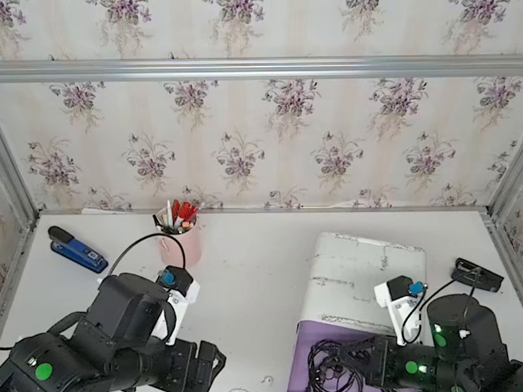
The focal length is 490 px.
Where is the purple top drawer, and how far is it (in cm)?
(319, 380), 77.0 cm
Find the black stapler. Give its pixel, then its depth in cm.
(464, 270), 109.3 cm
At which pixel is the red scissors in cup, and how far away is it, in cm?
(185, 211), 106.2 cm
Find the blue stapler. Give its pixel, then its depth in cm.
(64, 244), 111.5 cm
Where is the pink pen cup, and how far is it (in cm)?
(191, 240), 105.1 cm
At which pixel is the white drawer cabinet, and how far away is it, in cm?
(345, 272), 82.4 cm
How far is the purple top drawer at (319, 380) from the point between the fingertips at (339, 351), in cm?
7.9
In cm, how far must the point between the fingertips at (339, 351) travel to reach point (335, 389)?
5.5
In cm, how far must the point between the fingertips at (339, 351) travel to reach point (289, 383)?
9.6
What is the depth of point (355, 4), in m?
0.908
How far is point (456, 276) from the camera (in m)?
1.092
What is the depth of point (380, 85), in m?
1.032
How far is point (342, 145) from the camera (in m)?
1.144
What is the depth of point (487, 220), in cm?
124.7
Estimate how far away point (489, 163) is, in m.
1.187
